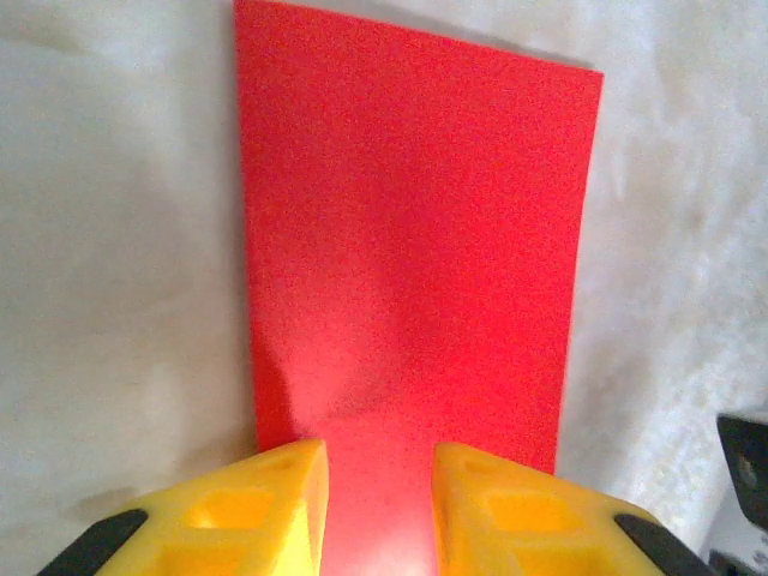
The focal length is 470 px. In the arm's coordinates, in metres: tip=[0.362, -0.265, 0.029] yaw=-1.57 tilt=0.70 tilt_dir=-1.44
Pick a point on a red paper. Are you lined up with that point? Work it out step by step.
Red paper: at (414, 161)
Where the gripper would land if lowered vertically: (344, 434)
Offset right in the image ≈ 0.018 m
Offset up in the image ≈ 0.056 m
Image right, in the arm's axes = (cos(yaw), sin(yaw)) = (cos(-1.57), sin(-1.57)) = (0.001, -1.000)
Image up, in the arm's axes = (-sin(yaw), cos(yaw)) = (1.000, 0.001)
Move = offset right · image right + offset up · image up = 0.018 · (0.001, -1.000) + 0.056 · (1.000, 0.001) = (0.056, -0.018) m
New position = tip + move = (0.362, -0.265) + (0.056, -0.018) = (0.418, -0.283) m
Distance to move = √(0.056² + (-0.018)²) = 0.059 m
Lined up (within 0.02 m)? 0.059 ≥ 0.02, so no
